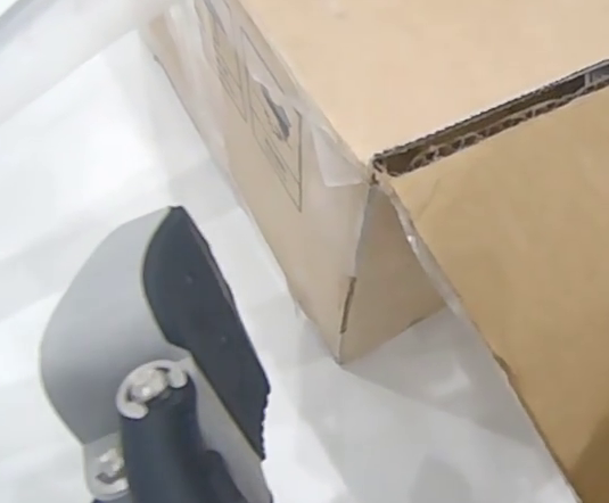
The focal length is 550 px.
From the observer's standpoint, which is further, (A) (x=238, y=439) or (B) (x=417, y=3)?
(B) (x=417, y=3)

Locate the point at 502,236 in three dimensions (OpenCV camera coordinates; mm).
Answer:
(42, -3, 111)

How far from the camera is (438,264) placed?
108 millimetres

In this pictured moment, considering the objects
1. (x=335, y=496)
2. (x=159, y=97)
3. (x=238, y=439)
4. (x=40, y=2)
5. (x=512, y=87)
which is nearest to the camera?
(x=238, y=439)

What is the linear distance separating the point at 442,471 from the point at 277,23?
20.0cm

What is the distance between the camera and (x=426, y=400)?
0.838ft

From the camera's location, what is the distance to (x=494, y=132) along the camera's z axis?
124mm

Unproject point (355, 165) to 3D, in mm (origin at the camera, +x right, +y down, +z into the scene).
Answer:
(11, -19, 122)

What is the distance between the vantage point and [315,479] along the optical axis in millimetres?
244

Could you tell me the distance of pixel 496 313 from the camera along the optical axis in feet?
0.346

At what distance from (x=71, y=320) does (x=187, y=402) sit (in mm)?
24

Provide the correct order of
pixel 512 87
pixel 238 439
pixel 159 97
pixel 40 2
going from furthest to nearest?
pixel 159 97, pixel 40 2, pixel 512 87, pixel 238 439

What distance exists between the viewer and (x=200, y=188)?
0.304 meters

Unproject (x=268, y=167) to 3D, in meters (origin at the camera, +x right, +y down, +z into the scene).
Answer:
(-0.012, -0.029, 0.196)

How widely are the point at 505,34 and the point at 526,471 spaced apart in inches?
7.87

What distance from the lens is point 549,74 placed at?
127 millimetres

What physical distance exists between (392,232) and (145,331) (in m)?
0.080

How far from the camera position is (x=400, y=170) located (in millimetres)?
121

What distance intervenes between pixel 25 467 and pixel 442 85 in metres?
0.226

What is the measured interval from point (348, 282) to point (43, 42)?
104 mm

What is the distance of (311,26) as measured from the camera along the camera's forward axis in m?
0.136

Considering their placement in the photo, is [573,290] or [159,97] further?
[159,97]

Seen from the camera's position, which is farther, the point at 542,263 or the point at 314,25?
the point at 314,25
